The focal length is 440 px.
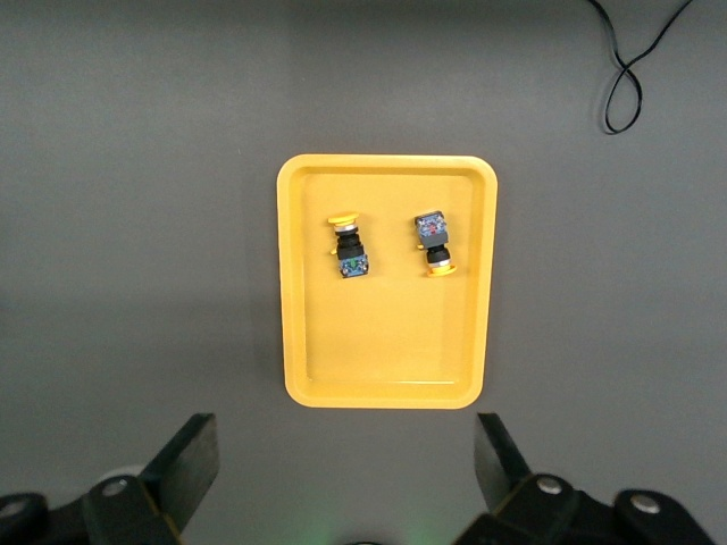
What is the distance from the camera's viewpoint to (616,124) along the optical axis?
532 mm

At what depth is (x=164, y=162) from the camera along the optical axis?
55.5 centimetres

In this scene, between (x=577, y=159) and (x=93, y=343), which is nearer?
(x=577, y=159)

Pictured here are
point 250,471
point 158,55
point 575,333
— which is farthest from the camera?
point 250,471

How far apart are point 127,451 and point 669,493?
81.6 centimetres

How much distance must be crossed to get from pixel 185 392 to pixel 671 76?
2.469ft

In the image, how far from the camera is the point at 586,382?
0.614 meters

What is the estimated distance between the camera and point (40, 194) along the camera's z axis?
56.8cm

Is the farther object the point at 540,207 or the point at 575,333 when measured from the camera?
the point at 575,333

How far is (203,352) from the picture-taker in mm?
615

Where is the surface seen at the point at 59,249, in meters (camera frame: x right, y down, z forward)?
(-0.412, -0.034, 0.584)

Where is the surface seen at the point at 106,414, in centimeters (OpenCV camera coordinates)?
(-38.3, 20.7, 64.1)

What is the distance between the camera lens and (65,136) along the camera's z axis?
55.0 centimetres

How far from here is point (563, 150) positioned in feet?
1.775

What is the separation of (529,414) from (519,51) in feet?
1.580

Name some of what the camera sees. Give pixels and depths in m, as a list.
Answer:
- tray [386, 341]: 0.605 m

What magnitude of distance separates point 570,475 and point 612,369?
0.176 meters

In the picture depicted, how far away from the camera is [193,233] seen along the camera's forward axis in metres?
0.576
